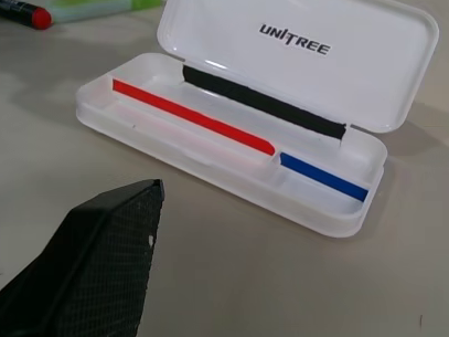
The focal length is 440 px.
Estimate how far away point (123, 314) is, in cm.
7.5
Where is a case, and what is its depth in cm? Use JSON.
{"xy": [339, 51], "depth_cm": 26.3}
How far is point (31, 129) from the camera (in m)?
0.267
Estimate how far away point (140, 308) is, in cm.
8.5
